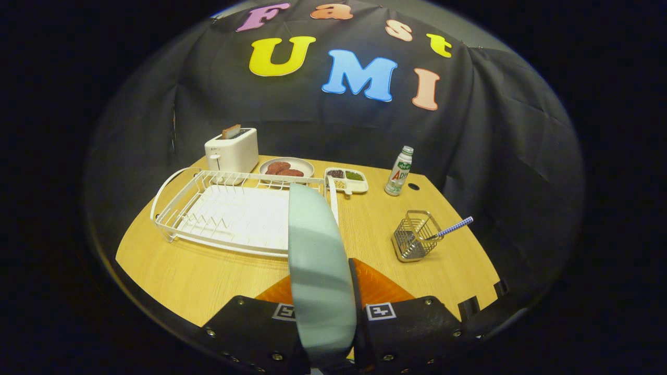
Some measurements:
The z-distance from the camera to point [263, 168] is 0.568 m.
The camera is separated from the basket at [415, 237] by 0.322 m.
Point [237, 183] and the light wooden table at [208, 271] sit about 0.325 m from each other.
The depth of the spoon at [454, 228] is 0.265 m.
Measured from the camera, the white dish rack at [229, 213] is 0.370 m away.
From the camera, point [414, 175] is more distant than point [237, 183] by 0.350 m.
